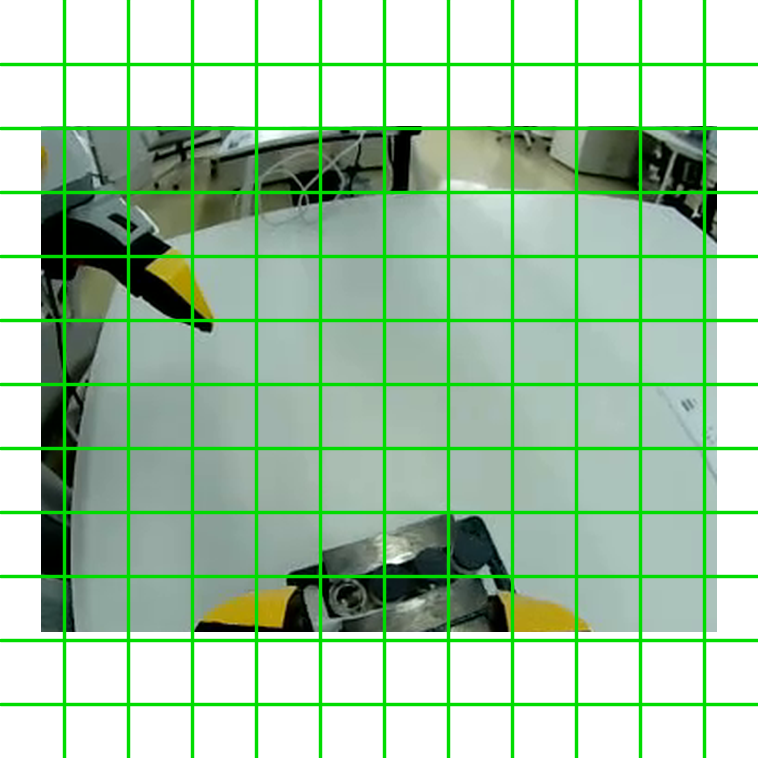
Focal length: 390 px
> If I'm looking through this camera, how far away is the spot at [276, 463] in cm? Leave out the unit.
28.4
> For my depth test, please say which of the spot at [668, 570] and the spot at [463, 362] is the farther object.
spot at [463, 362]
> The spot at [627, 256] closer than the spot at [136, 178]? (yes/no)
yes
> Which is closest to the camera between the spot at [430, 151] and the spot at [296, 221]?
spot at [296, 221]
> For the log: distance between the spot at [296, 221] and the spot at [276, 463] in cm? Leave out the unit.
38.1
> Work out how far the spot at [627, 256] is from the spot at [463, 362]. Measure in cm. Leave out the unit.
40.7
